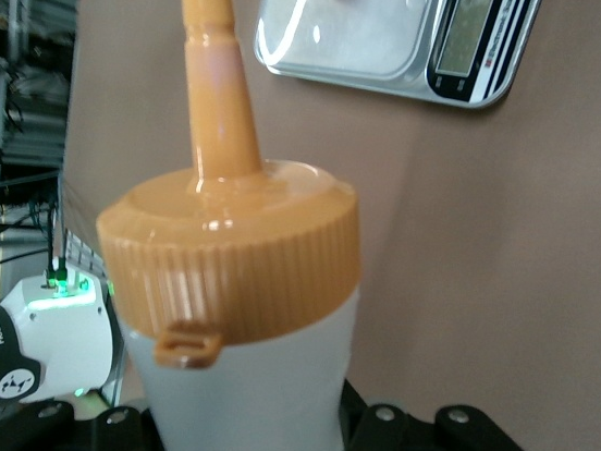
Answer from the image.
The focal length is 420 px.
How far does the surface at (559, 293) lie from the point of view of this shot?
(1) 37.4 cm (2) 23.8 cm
(2)
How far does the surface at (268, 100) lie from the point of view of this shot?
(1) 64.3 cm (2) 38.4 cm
(2)
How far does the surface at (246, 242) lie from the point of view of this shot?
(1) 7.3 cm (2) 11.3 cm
(1)
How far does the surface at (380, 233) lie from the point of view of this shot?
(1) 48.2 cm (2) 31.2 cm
(2)
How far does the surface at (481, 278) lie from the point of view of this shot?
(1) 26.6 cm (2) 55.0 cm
(1)
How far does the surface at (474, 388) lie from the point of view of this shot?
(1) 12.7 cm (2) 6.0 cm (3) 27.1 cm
(3)
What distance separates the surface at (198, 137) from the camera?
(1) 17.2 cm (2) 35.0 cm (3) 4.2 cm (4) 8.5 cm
(4)
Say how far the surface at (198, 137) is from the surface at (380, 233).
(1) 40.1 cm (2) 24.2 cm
(2)
